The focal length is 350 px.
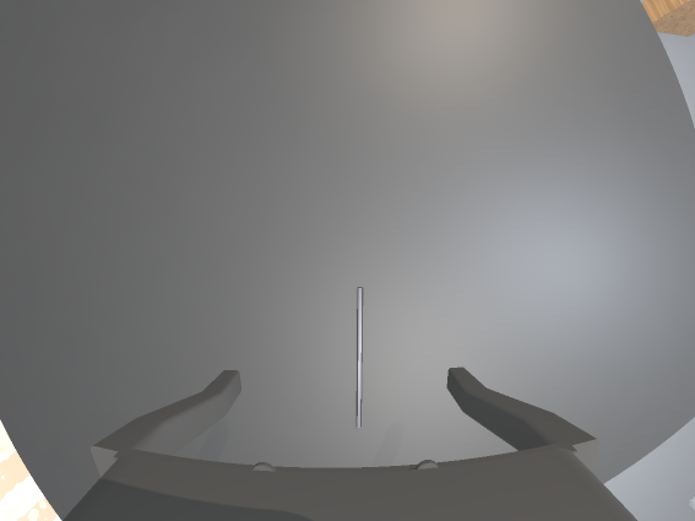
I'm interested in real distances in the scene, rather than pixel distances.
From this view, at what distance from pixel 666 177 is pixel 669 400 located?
0.182m

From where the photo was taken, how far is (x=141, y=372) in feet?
0.590

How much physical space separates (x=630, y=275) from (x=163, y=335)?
29.6 cm

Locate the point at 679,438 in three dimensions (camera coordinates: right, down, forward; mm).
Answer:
(1549, 779, 931)

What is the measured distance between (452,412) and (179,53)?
26.7 cm

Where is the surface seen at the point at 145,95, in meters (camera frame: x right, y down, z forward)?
(-0.119, -0.101, 0.168)

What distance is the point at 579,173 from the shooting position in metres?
0.174

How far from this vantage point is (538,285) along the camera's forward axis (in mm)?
178

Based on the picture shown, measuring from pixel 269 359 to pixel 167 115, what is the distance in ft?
0.492

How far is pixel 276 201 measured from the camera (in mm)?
174

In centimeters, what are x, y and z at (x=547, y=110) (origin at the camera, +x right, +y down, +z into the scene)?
(11.7, -9.1, 17.1)

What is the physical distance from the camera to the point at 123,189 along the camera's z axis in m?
0.172

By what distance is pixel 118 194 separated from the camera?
0.172 metres

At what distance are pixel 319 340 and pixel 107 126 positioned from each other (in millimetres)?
183

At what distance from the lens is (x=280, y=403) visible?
0.182 metres

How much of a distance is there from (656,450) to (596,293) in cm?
162.0

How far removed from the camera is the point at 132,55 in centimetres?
16.6

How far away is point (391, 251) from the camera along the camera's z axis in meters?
0.176
